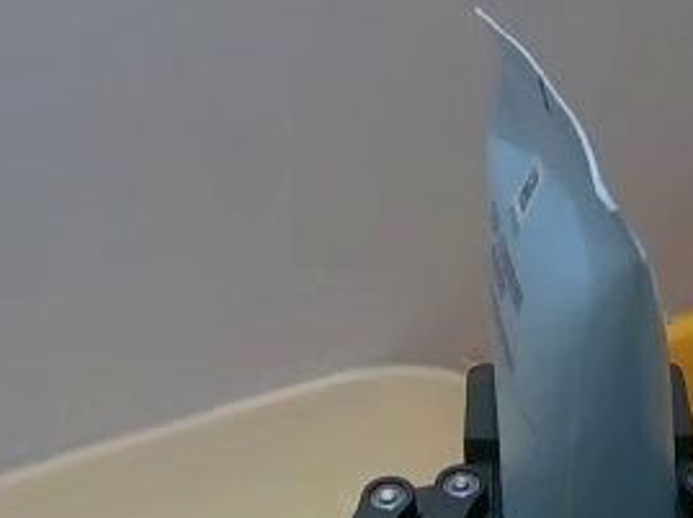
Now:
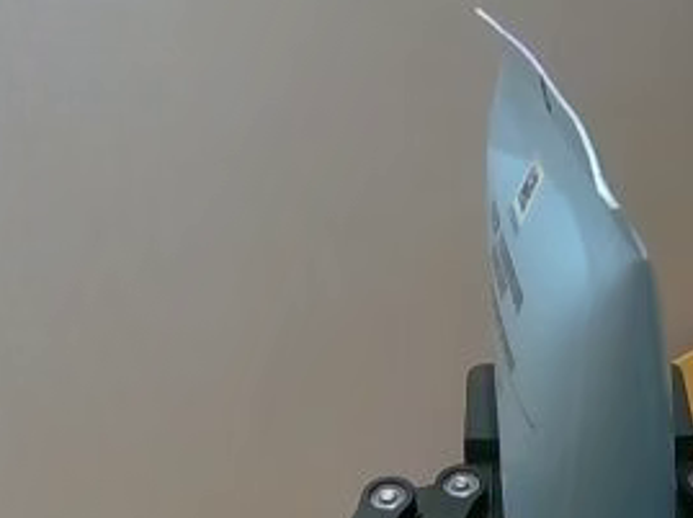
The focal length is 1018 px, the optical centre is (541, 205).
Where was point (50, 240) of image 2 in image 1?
out of view
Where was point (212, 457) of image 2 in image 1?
[589, 73]
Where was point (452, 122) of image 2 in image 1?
out of view
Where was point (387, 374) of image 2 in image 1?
out of view
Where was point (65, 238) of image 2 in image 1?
out of view
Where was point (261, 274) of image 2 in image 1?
out of view
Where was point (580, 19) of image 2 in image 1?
out of view
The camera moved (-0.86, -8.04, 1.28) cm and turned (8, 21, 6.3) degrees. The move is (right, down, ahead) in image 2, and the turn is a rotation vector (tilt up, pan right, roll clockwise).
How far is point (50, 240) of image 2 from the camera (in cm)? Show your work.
Match in image 1: out of view, so can't triangulate
Estimated depth ≈ 31.2 cm
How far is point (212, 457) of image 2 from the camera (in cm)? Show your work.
Match in image 1: (589, 73)
Lens distortion: small
Without the rotation = (589, 73) rotated by (-8, -21, -6.3) degrees = (198, 231)
Disparity in y = 231 - 457 = -226 px
Pixels from centre = 231 - 205 = 26 px
Depth = (focal length * move down - pixels from centre * move ahead) / disparity = (1018 * (-8.04) - 26 * 1.28) / (-226) = (-8184.72 - 33.28) / (-226) = -8218 / (-226) = 36.4 cm
